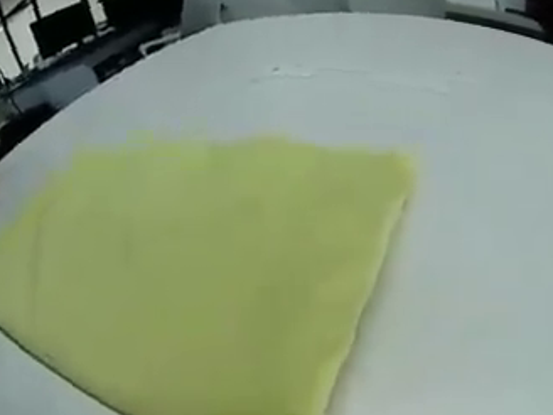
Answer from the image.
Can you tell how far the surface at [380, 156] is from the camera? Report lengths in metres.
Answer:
0.244 metres.
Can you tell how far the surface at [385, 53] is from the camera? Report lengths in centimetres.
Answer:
49.2 centimetres.
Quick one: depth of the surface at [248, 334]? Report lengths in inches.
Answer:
5.9 inches.
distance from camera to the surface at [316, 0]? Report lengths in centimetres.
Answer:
168.2 centimetres.
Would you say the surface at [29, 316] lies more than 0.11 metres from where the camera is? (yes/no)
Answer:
Yes.
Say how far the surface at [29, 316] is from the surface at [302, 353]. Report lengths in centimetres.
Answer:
18.3 centimetres.
